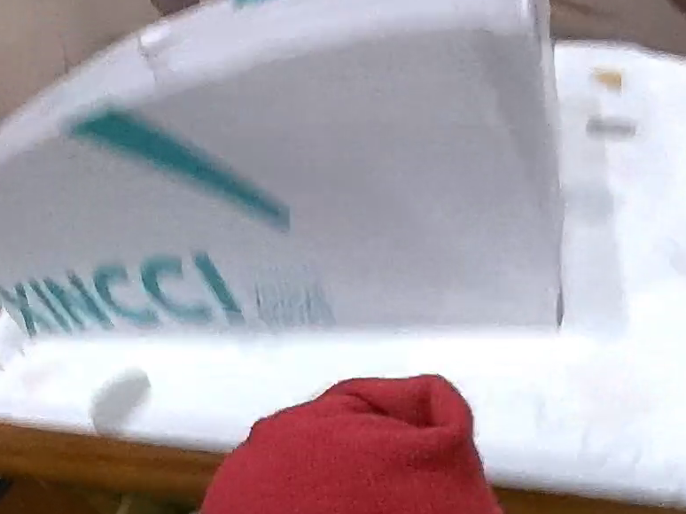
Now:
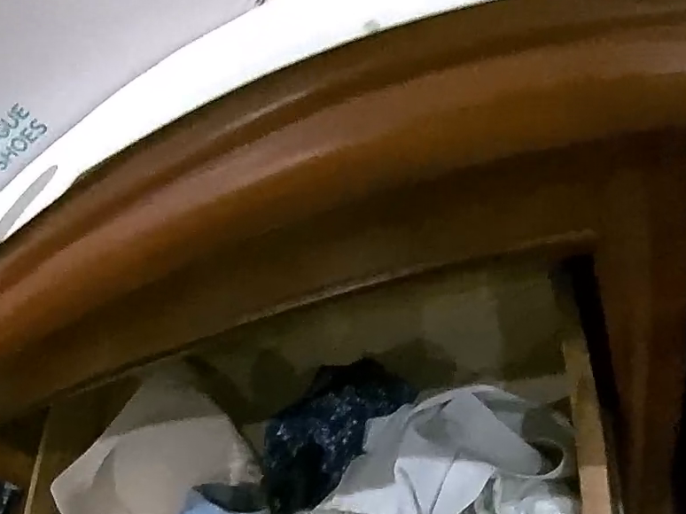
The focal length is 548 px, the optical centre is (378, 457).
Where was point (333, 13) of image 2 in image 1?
[650, 439]
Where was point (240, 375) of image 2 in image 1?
hidden
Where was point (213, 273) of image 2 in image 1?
hidden
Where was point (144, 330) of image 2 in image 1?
hidden
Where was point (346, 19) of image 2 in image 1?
[662, 463]
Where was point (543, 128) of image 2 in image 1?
out of view
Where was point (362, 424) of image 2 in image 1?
out of view
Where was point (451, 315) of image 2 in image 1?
hidden
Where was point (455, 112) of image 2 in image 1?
out of view
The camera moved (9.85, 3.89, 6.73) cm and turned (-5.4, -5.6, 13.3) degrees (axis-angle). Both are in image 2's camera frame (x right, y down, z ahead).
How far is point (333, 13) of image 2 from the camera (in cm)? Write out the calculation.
Same point in image 1: (650, 439)
Lens distortion: too large to triangulate
Depth ≈ 7.3 cm
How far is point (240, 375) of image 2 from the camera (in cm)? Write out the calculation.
Same point in image 1: hidden, so can't triangulate
Depth ≈ 38.3 cm
